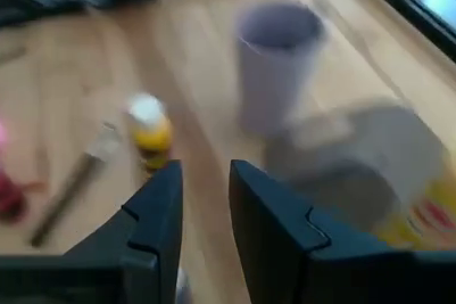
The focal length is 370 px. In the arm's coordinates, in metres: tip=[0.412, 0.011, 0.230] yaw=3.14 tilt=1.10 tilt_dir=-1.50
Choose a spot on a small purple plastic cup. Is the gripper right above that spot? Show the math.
Small purple plastic cup: pixel (280, 31)
Where the gripper would land: below the picture
Offset right in the picture ≈ 0.070 m
Offset up in the picture ≈ 0.226 m
Picture right, in the arm's axes = (cos(yaw), sin(yaw)) = (cos(3.14), sin(3.14)) = (-1.000, 0.002)
Picture up, in the arm's axes = (-sin(yaw), cos(yaw)) = (-0.002, -1.000)
Move = offset right × picture right + offset up × picture up = 0.070 × (-1.000, 0.002) + 0.226 × (-0.002, -1.000) = (-0.070, -0.226) m
Target = tip + move = (0.412, 0.011) + (-0.070, -0.226) = (0.342, -0.215) m
Length of the move = √((-0.070)² + (-0.226)²) = 0.237 m
Lined up (within 0.02 m)? 0.237 ≥ 0.02, so no
